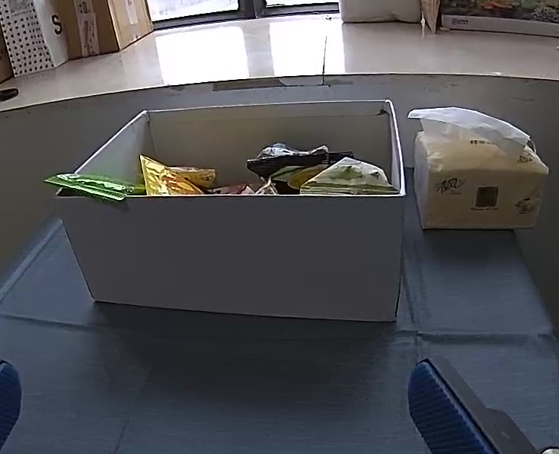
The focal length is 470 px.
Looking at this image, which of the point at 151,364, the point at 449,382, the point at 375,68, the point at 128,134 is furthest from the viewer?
the point at 375,68

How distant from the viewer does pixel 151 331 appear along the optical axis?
0.393 meters

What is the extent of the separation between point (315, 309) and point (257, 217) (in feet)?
0.321

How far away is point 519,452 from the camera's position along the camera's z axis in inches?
2.86

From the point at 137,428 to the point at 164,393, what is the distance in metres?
0.037

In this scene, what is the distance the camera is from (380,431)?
29.4 cm

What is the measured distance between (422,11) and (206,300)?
2.342 feet

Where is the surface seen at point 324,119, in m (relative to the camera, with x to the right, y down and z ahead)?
(0.050, -0.117, 0.501)

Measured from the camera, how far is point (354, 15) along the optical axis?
846 millimetres

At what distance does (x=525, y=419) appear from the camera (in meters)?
0.282

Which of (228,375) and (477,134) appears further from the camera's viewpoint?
(477,134)

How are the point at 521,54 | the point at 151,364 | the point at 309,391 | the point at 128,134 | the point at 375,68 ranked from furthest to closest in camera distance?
the point at 521,54, the point at 375,68, the point at 128,134, the point at 151,364, the point at 309,391

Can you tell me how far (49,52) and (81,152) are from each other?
35.1cm

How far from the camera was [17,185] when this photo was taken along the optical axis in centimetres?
70.0

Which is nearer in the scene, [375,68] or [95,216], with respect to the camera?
[95,216]

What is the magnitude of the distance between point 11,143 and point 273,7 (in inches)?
27.27

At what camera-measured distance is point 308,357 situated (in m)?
0.357

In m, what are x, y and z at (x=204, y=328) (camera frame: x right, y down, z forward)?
(-0.063, 0.087, 0.393)

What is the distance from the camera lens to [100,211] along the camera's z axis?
0.365 metres

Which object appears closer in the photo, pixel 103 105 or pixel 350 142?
pixel 350 142

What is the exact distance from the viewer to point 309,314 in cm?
39.0

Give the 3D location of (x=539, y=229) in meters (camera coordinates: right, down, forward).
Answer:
(0.389, 0.003, 0.621)
